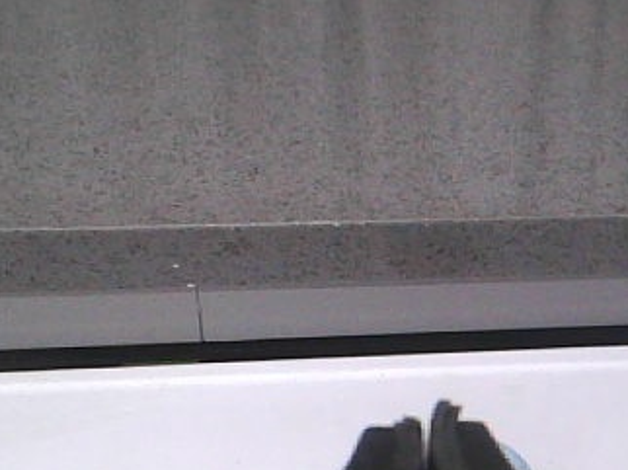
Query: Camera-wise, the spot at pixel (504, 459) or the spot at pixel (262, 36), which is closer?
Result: The spot at pixel (504, 459)
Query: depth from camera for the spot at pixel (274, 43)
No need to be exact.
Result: About 30in
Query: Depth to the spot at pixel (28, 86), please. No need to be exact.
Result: About 27in
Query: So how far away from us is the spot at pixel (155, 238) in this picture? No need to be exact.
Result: About 20in
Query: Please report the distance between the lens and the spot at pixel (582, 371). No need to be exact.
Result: About 21in
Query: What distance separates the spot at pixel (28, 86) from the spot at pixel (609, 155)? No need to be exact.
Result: About 15in
